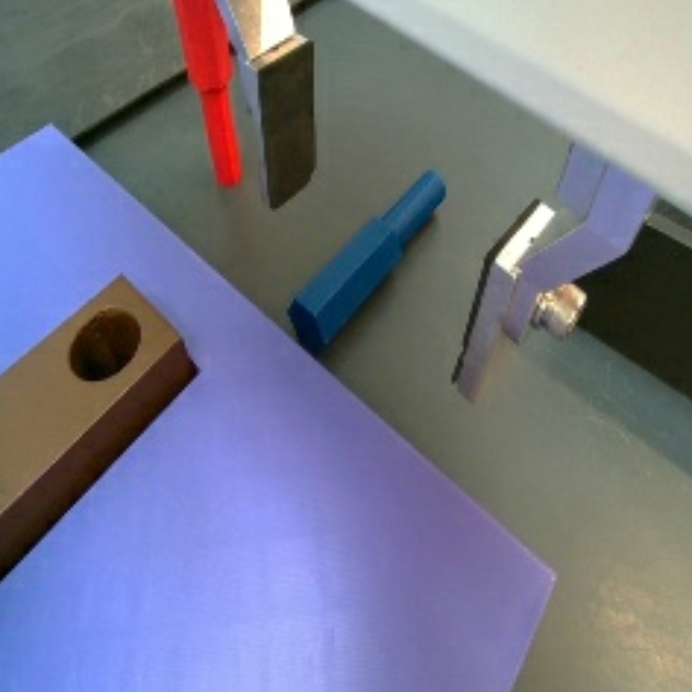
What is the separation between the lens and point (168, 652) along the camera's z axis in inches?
3.80

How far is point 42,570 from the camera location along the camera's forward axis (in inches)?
4.14

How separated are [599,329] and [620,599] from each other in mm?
90

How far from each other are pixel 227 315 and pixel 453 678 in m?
0.097

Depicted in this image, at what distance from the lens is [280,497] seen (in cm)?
11.4

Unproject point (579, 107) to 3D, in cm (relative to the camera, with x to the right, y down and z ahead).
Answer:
(3.2, -2.4, 6.3)

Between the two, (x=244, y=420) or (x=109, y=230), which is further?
(x=109, y=230)

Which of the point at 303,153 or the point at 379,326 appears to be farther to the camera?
the point at 379,326

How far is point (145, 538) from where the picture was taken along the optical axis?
109mm

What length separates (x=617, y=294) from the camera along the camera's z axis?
7.57 inches

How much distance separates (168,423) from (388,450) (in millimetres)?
60

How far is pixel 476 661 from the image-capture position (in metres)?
0.095

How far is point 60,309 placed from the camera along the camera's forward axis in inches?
5.73

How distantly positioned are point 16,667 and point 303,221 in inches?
7.54

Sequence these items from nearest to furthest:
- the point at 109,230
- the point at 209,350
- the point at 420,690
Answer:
1. the point at 420,690
2. the point at 209,350
3. the point at 109,230

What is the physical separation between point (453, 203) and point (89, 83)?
9.09 inches

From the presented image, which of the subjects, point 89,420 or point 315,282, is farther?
point 315,282

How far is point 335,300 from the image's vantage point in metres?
0.196

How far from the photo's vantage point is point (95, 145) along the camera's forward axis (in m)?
0.290

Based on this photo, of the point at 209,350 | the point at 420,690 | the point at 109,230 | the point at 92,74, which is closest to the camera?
the point at 420,690

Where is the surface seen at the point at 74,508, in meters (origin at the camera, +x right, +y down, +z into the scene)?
(-0.068, 0.031, 0.113)

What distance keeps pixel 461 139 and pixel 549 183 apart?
0.187ft

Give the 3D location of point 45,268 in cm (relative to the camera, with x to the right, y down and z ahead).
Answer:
(-10.3, -2.0, 15.5)
